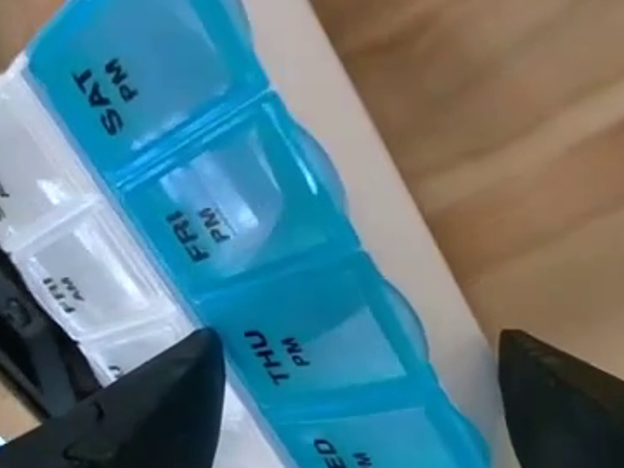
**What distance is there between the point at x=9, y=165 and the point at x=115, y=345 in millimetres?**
42 mm

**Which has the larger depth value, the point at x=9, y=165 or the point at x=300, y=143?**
the point at x=9, y=165

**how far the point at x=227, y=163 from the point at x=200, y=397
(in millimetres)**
37 mm

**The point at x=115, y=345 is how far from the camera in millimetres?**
121 mm

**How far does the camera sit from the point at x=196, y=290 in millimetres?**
102 mm

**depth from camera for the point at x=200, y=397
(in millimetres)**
88 mm

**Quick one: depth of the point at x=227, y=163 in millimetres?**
88 mm

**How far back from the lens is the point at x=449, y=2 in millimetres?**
99 mm

